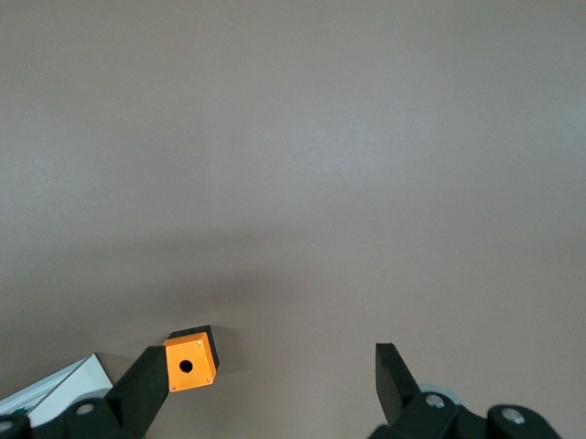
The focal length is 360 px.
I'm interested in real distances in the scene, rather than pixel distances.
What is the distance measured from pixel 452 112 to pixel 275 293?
434 mm

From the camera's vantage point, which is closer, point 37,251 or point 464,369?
point 37,251

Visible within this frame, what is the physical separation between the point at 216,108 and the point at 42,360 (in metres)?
0.545

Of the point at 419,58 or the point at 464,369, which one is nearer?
the point at 419,58

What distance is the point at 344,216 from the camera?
61.3 centimetres

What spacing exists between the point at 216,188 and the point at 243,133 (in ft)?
0.337

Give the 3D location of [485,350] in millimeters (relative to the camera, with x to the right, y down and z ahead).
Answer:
(351, 239, 647)

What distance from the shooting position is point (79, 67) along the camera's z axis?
1.884 ft

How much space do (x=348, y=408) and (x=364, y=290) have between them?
228 millimetres

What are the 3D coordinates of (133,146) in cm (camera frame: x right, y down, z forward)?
(-27.1, -12.5, 59.1)

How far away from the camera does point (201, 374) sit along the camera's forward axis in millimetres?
574

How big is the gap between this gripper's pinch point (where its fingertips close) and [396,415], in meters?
0.062

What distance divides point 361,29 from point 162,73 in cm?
33.4

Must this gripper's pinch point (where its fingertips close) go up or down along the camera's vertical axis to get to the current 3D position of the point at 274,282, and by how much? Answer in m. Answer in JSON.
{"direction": "down", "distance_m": 0.048}

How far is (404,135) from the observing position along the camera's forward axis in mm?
599

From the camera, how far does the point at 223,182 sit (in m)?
0.601

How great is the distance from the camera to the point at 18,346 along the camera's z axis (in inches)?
24.56

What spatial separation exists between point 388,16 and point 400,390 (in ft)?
2.025

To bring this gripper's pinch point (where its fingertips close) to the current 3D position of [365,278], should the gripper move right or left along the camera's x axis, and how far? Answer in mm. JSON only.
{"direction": "right", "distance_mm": 136}

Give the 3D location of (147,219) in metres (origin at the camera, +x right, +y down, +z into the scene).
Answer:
(-0.253, -0.002, 0.606)

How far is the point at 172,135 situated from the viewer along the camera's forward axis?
590 millimetres

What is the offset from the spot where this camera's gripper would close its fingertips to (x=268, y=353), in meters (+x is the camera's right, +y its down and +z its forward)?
(-0.037, 0.180, 0.474)

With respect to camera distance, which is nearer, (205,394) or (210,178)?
(210,178)

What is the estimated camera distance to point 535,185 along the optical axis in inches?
24.15

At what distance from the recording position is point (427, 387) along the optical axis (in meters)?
0.639
